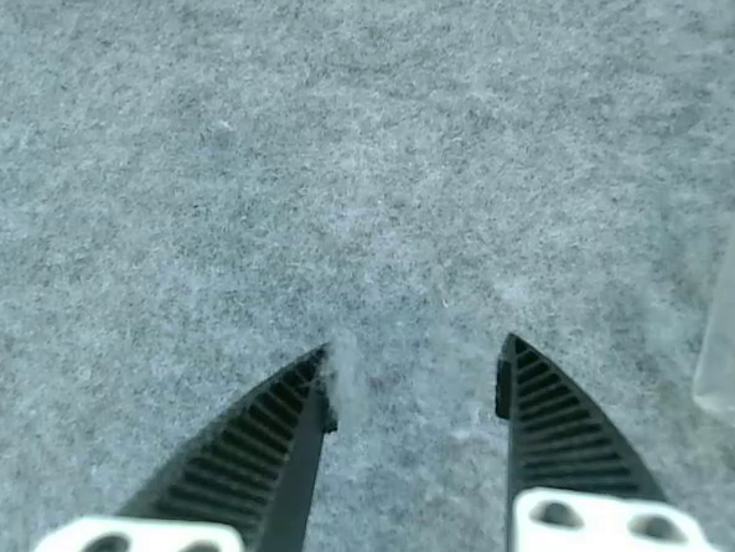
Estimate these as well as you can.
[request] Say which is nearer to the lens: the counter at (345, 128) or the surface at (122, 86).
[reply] the counter at (345, 128)
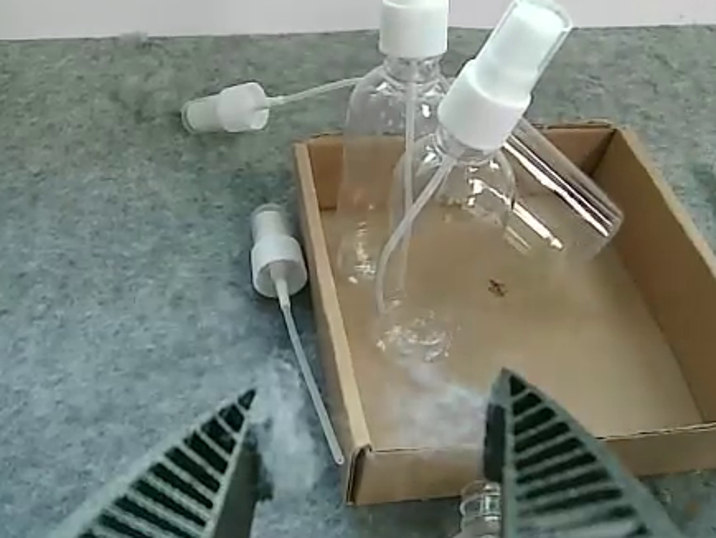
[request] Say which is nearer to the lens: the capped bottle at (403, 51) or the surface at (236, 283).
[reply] the capped bottle at (403, 51)
